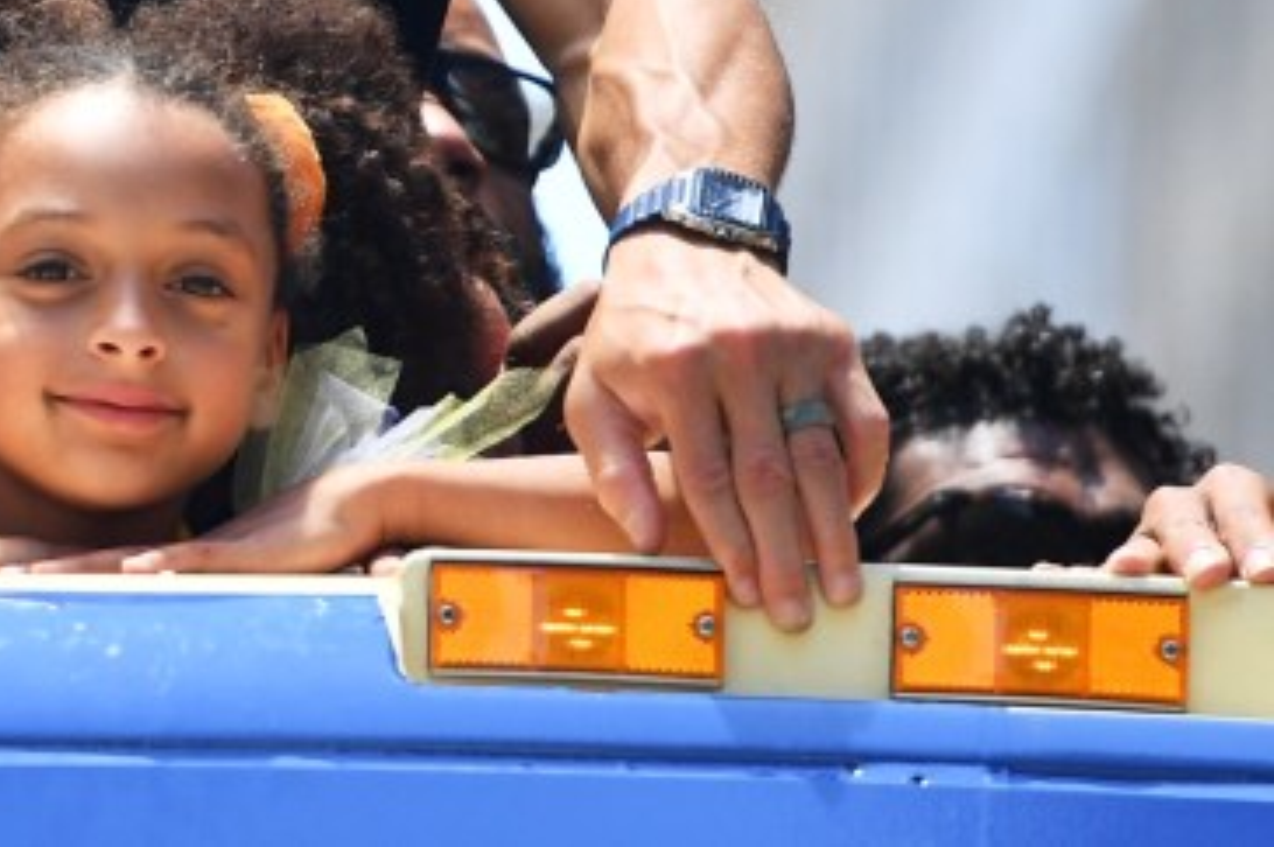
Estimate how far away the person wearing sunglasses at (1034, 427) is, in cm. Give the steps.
Opposite edges: (858, 524), (1258, 544)
Real size ~ 38.9 cm
Size in the image = sqrt((1258 - 858)**2 + (544 - 524)**2) = 400 px
Focal length ~ 15000 px
Depth = focal length * real size / size in the image = 15000 * 38.9 / 400 = 1458.8 cm
